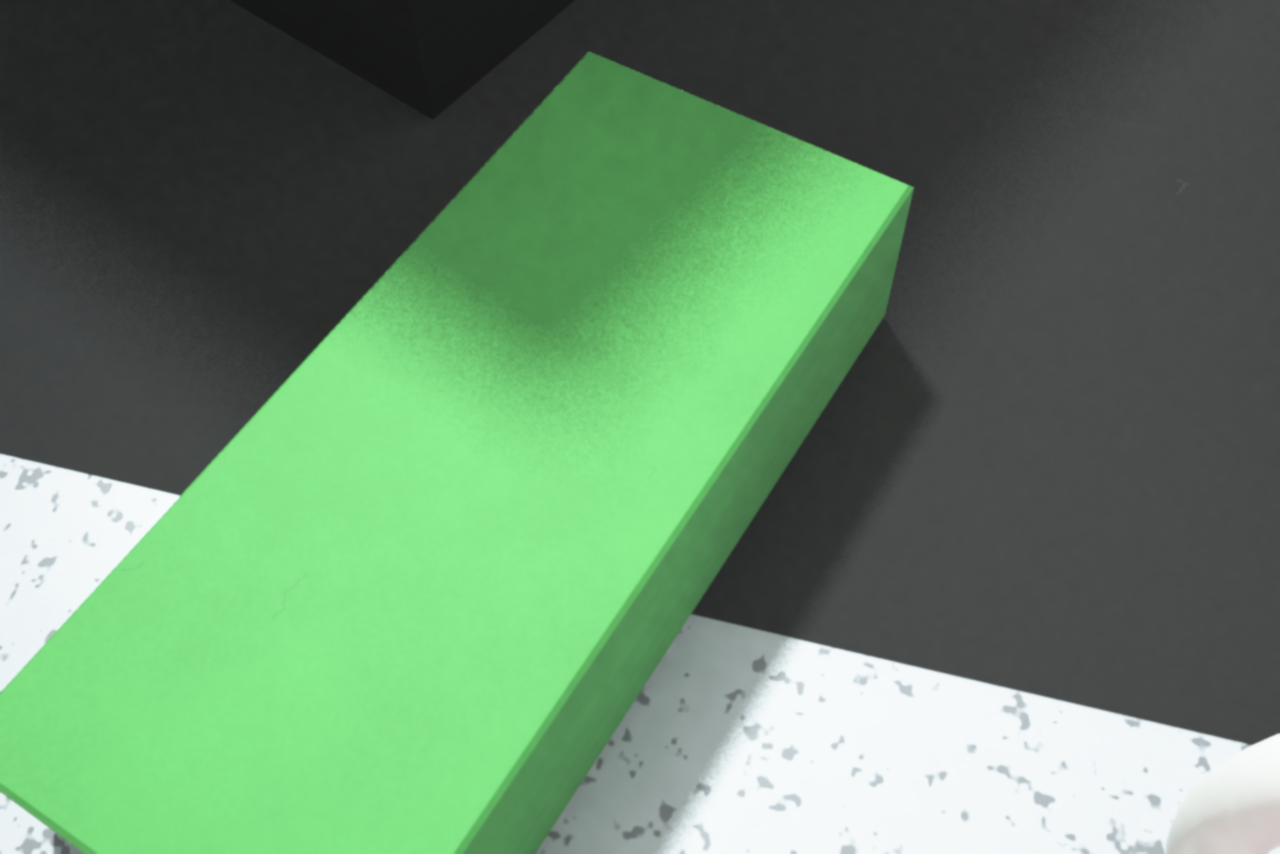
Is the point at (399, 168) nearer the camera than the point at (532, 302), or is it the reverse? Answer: The point at (532, 302).
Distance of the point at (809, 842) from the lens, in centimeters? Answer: 20.4 cm.
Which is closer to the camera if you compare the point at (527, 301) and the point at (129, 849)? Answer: The point at (129, 849).
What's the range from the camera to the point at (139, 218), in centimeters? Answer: 27.4 cm.
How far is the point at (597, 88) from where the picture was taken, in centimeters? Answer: 24.0 cm.
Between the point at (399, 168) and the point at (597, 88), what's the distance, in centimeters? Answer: 6.0 cm.
